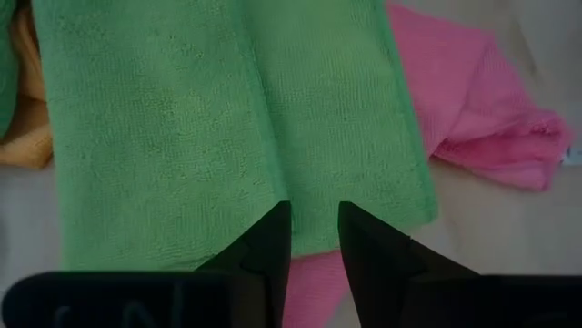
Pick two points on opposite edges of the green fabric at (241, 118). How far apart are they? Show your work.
Actual span ≈ 18.2 cm
Edges: (54, 141), (408, 99)
Span in pixels = sqrt((408 - 54)^2 + (141 - 99)^2) = 356 px
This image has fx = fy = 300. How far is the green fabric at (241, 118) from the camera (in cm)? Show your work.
Distance = focal length * actual span / span in pixels = 300 * 18.2 / 356 = 15.3 cm
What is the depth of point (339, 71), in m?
0.161
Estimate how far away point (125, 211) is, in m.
0.143
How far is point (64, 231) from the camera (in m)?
0.140
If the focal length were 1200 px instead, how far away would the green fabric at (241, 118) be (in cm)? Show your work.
Distance = focal length * actual span / span in pixels = 1200 * 18.2 / 356 = 61.3 cm
